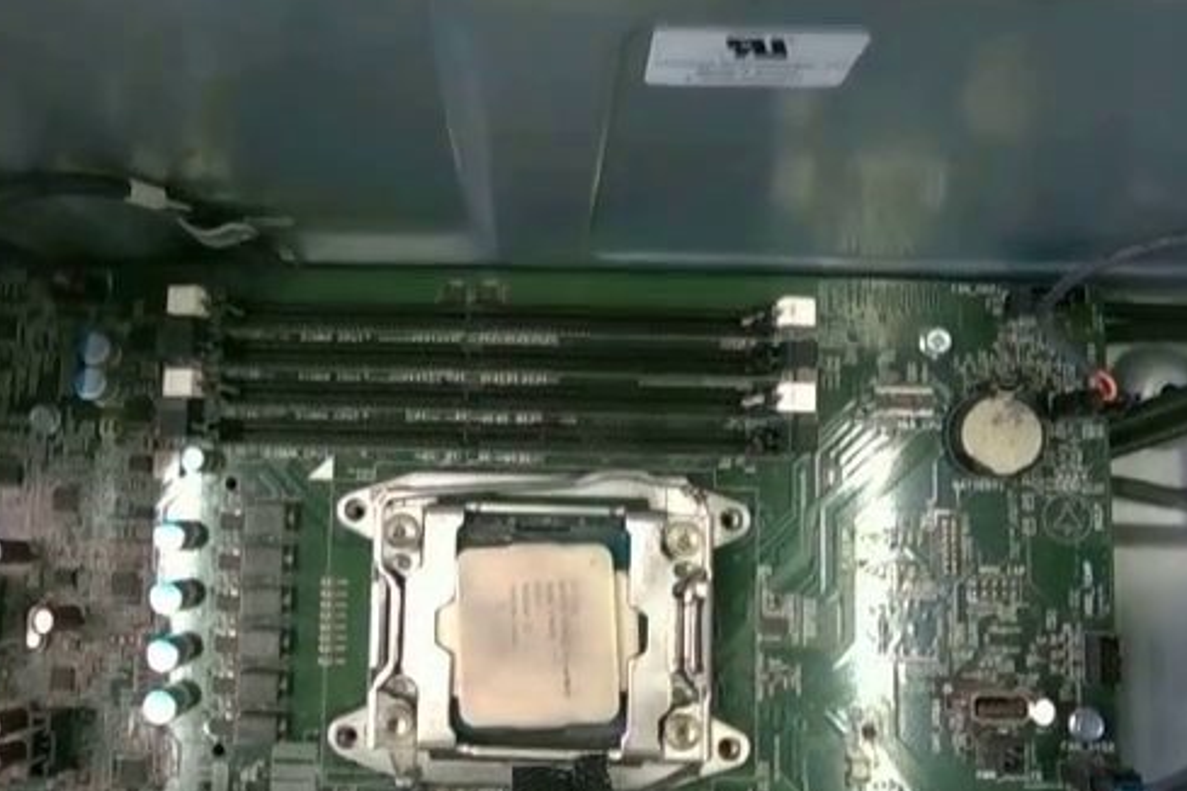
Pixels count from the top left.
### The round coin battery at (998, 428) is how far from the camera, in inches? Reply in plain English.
The distance from the camera to the round coin battery at (998, 428) is 9.3 inches.

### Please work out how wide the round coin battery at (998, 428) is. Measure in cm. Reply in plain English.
The round coin battery at (998, 428) is roughly 2.2 centimetres across.

